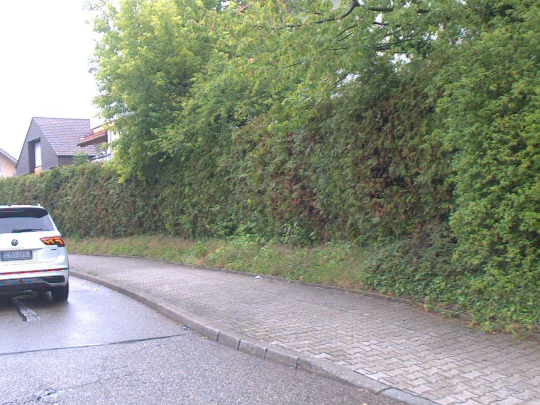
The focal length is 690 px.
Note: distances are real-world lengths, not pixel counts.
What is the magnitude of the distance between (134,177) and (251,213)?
7779 millimetres

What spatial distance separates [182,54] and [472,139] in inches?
489

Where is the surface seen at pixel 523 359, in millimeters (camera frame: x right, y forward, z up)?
(2329, 6417, -1379)

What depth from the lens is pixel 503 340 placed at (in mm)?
7022

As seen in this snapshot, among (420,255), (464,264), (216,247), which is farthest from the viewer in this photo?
(216,247)

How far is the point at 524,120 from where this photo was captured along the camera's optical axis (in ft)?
23.4

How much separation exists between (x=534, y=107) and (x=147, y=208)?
51.7 ft

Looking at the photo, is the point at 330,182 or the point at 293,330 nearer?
the point at 293,330

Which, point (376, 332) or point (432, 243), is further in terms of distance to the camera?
point (432, 243)

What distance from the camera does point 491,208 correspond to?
7561 mm

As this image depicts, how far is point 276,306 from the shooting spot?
9367 millimetres

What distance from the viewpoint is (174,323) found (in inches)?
361

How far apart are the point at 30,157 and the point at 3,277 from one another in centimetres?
5509

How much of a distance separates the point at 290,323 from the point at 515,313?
2.50 m

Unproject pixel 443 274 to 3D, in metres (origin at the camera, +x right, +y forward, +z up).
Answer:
(2.07, 8.30, -0.82)

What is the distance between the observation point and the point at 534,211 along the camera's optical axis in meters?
7.16

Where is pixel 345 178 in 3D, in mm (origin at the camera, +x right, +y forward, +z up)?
(1185, 10855, 354)

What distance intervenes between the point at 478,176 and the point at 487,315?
146cm

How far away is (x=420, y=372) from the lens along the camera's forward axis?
20.2 feet

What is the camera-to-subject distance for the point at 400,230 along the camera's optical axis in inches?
381

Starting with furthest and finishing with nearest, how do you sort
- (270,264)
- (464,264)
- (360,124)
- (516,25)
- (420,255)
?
(270,264), (360,124), (420,255), (464,264), (516,25)

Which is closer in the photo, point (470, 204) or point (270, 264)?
point (470, 204)

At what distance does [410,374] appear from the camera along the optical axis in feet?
20.1
